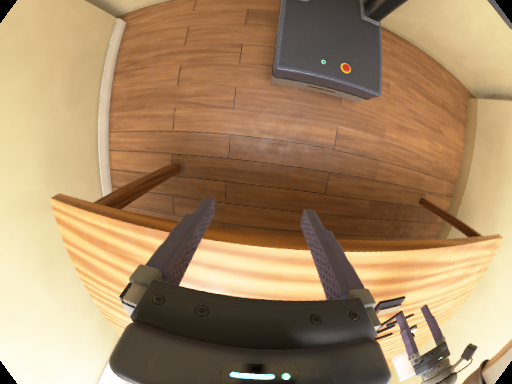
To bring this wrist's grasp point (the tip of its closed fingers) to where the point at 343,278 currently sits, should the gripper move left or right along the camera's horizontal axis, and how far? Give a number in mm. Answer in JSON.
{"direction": "right", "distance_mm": 42}

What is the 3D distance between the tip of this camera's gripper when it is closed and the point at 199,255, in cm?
17.6

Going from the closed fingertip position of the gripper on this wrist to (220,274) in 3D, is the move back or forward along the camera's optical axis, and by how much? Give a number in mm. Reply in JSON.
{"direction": "forward", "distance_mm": 131}

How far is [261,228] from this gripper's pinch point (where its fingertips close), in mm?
960

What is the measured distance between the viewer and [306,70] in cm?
58.6

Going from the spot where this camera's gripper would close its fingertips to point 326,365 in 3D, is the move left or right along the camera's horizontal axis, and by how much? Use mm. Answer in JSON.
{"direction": "right", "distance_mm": 16}

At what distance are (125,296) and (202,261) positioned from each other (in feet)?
0.834

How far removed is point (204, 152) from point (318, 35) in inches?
31.75

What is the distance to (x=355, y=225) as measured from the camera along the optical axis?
1.085 m

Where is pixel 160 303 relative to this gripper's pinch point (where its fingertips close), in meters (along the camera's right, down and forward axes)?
(-0.033, 0.018, -0.121)

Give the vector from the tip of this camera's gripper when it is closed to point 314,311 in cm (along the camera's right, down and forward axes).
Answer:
(1.7, 2.2, -11.6)

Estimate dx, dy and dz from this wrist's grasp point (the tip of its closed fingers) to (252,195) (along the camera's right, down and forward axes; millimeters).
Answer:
(-22, 1, 870)

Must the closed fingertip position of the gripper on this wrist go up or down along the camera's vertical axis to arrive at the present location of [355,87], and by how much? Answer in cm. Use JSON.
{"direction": "up", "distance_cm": 44.7}

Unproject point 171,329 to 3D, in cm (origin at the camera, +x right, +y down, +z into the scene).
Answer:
(-2.4, 4.0, 3.9)

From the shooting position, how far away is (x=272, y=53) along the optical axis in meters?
0.776

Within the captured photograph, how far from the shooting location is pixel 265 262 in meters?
0.285

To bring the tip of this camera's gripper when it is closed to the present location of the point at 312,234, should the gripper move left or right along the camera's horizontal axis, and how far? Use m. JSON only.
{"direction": "right", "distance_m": 0.040}

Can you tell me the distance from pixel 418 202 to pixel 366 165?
2.060ft

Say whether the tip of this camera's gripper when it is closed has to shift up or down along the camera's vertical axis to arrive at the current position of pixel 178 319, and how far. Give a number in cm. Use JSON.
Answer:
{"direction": "down", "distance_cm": 2.0}

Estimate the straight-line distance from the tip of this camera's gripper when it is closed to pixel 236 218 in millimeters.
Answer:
939
